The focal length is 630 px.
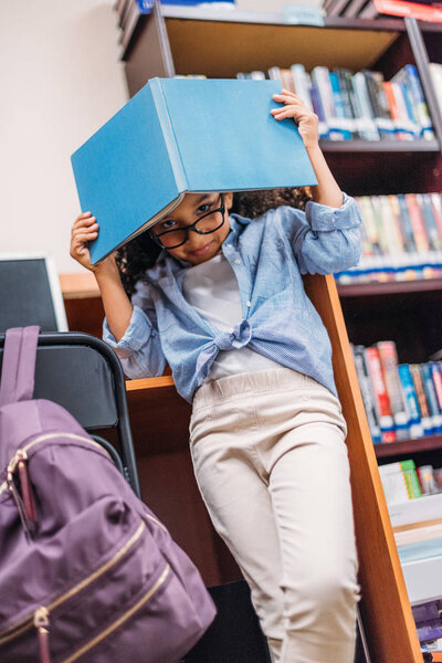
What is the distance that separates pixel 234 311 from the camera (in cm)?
119

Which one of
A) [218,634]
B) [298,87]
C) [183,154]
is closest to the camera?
[183,154]

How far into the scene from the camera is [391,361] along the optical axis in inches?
65.4

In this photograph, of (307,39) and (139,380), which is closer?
(139,380)

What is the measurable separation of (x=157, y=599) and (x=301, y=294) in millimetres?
622

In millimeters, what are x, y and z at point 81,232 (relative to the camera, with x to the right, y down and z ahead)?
(-251, -177, 1134)

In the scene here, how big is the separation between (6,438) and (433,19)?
185 cm

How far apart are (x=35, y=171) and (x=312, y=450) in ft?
4.12

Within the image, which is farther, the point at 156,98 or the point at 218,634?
the point at 218,634

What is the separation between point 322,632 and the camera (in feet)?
2.90

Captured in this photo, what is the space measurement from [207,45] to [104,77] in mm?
379

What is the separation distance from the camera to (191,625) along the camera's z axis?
2.48 ft

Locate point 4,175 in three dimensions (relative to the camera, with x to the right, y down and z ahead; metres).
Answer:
(-0.62, -0.45, 1.82)

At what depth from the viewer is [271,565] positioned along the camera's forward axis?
1013 mm

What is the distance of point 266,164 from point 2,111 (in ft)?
3.75

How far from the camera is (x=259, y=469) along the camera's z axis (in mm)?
1075

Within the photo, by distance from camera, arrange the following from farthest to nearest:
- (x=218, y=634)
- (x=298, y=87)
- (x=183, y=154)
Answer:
1. (x=298, y=87)
2. (x=218, y=634)
3. (x=183, y=154)

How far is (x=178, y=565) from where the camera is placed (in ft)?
2.62

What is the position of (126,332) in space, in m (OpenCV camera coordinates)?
(-0.18, 0.00, 1.19)

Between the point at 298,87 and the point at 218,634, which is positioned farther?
the point at 298,87

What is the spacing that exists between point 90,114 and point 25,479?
147 centimetres

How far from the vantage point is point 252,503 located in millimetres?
1057

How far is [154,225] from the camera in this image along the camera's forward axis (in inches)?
45.7
